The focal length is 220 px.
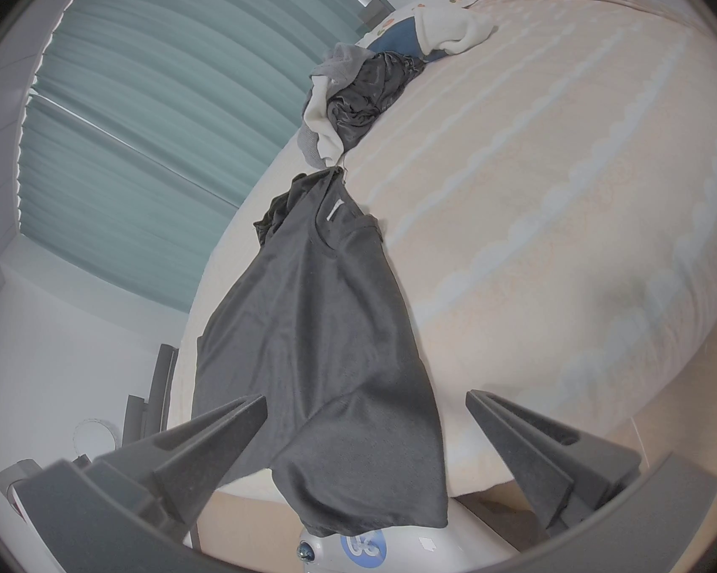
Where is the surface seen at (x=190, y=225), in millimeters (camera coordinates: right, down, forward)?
(-1454, -526, 1581)

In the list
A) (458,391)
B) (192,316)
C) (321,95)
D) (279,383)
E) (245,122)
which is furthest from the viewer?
(245,122)

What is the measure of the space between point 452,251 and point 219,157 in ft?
5.977

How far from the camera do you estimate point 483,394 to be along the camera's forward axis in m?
0.079

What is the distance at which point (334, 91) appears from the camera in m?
0.284

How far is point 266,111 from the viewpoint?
1.162 metres

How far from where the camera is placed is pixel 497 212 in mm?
122

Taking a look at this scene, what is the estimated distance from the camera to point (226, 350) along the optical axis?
1.209 ft

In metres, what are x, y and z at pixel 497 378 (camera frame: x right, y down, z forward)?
(0.068, 0.045, 0.091)

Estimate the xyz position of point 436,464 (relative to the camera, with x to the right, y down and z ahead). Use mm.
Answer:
(41, 94, 92)

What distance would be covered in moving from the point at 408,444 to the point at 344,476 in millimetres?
54

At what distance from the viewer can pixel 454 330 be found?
116mm

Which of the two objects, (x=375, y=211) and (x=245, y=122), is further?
(x=245, y=122)

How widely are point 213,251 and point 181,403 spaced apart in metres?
1.138

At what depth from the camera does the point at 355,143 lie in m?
0.330

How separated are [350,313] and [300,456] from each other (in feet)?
0.399

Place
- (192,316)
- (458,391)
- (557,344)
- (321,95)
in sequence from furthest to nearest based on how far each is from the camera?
(192,316) → (321,95) → (458,391) → (557,344)

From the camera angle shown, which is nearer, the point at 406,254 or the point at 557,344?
the point at 557,344

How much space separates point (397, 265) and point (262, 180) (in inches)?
46.28

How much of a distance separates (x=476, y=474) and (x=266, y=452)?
20.1cm

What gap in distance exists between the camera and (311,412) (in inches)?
6.32

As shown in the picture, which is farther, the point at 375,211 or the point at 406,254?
the point at 375,211

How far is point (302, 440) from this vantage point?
5.80 inches
